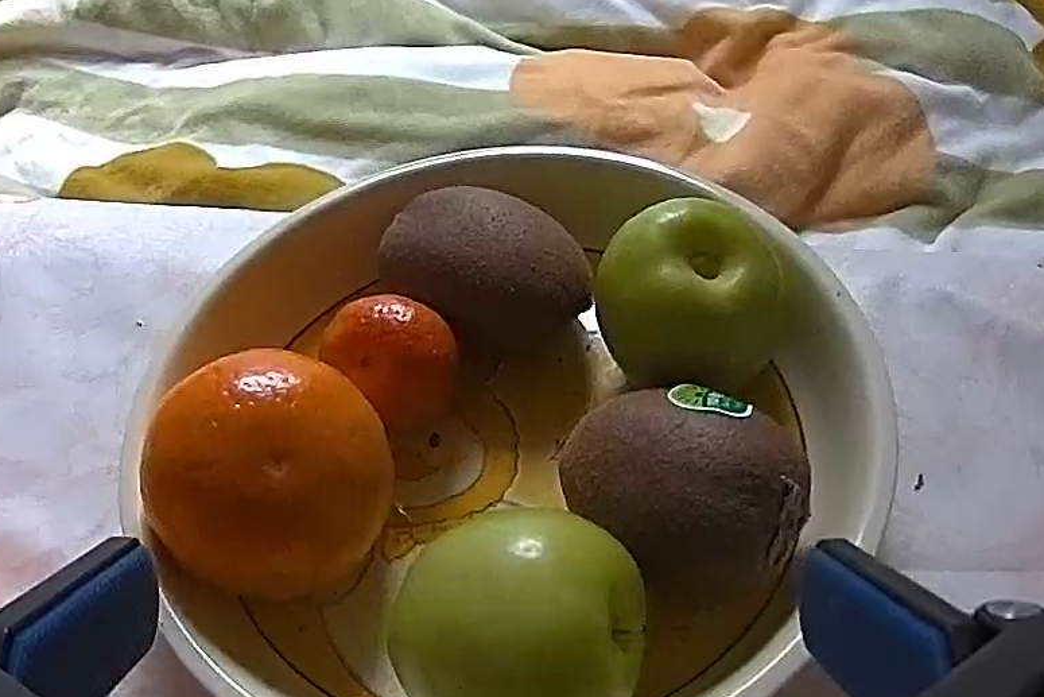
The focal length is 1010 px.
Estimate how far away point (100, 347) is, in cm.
33.4
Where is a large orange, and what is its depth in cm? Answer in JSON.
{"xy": [264, 457], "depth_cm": 22.5}
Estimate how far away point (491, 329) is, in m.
0.281
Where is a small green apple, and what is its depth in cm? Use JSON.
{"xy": [519, 615], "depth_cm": 19.2}
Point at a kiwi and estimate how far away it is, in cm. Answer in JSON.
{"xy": [698, 481], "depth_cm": 21.7}
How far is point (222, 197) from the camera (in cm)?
65.8
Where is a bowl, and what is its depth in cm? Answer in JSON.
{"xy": [302, 670], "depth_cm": 23.7}
